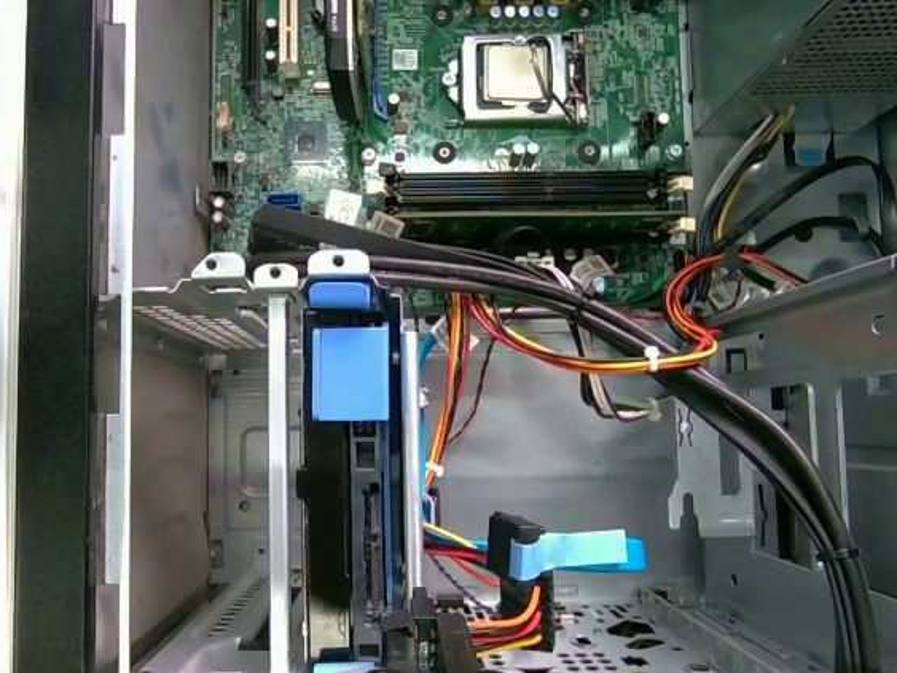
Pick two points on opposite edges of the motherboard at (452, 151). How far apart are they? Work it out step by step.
Actual span ≈ 24.5 cm
Opposite edges: (214, 151), (687, 151)
Span in pixels = 687 − 214 = 473 px
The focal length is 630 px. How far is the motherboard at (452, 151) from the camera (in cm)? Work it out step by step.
Depth = focal length × actual span / span in pixels = 630 × 24.5 / 473 = 32.6 cm
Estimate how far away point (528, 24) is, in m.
0.326
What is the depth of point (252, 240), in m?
0.286
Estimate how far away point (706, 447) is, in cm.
27.2
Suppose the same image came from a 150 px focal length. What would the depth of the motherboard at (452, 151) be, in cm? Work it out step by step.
Depth = focal length × actual span / span in pixels = 150 × 24.5 / 473 = 7.8 cm
